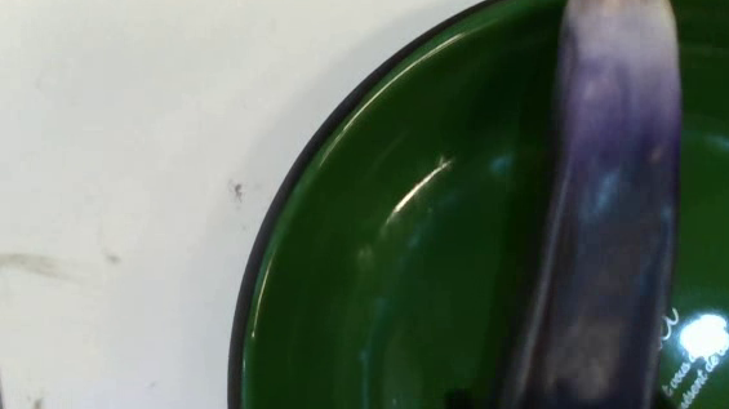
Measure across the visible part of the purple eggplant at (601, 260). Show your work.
Physical size ≈ 2.9 cm
Opposite edges: (543, 251), (671, 272)
Size in the image = √((671 - 543)² + (272 - 251)²) = 130 px
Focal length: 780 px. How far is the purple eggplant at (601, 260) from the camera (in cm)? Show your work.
Distance = focal length · physical size / size in the image = 780 · 2.9 / 130 = 17.4 cm
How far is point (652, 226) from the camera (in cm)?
17.7
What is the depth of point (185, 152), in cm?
25.4
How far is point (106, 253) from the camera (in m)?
0.25
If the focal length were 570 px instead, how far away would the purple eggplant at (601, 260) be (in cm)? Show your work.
Distance = focal length · physical size / size in the image = 570 · 2.9 / 130 = 12.7 cm
